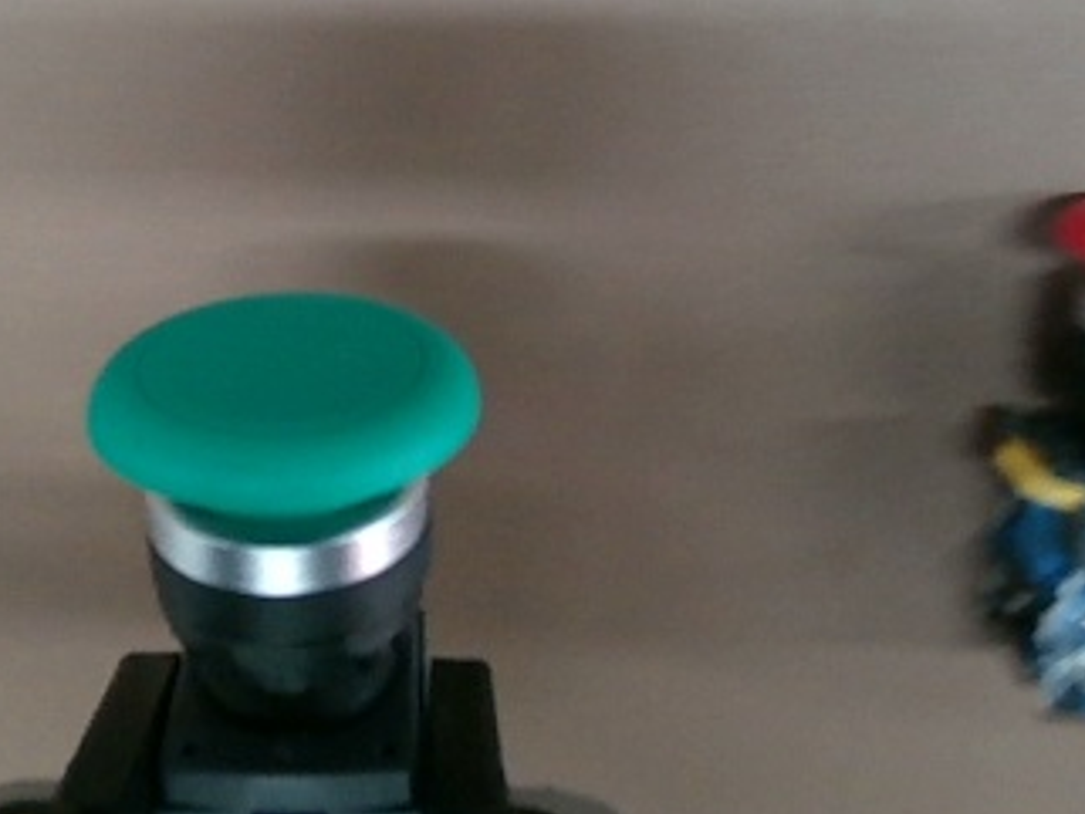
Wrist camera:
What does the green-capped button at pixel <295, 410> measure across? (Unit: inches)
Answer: about 1.5 inches
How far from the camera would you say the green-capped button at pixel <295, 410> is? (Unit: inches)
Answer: about 4.9 inches
